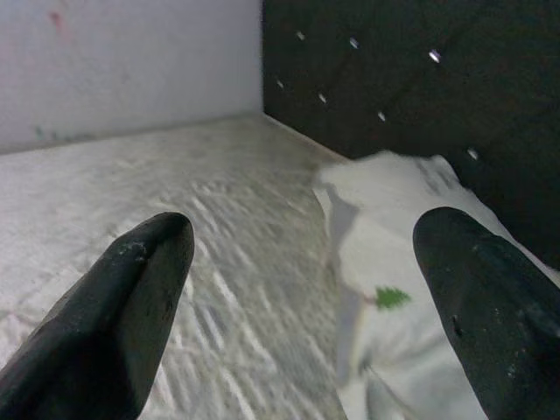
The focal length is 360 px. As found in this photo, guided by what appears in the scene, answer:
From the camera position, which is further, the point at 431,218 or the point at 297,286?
the point at 297,286

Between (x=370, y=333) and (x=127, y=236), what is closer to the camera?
(x=127, y=236)

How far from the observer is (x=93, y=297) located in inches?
2.47

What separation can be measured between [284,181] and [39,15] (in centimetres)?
84.7

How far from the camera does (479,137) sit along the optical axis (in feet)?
2.488

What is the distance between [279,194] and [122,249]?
85.6 cm

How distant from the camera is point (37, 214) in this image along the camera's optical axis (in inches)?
32.77

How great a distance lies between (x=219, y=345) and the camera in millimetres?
546

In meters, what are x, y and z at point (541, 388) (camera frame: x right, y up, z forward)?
(0.043, -0.029, 0.058)

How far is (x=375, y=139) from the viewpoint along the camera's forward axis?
0.996m

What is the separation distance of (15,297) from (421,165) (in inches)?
31.64

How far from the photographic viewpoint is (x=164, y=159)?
1.091 meters

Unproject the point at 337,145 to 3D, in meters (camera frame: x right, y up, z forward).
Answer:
(0.179, 0.208, 1.134)

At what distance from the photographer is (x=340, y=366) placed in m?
0.461

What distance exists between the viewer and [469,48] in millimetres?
724

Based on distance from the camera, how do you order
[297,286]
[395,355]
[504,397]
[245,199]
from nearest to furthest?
[504,397], [395,355], [297,286], [245,199]

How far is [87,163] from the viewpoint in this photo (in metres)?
1.060

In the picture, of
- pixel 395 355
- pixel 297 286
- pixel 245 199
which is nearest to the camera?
pixel 395 355

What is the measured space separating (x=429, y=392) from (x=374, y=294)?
13.1cm

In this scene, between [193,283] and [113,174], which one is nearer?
[193,283]

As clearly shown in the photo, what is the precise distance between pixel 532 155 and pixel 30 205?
1121 millimetres

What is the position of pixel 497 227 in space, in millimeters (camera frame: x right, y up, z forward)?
(363, -29, 591)

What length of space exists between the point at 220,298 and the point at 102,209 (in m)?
0.430
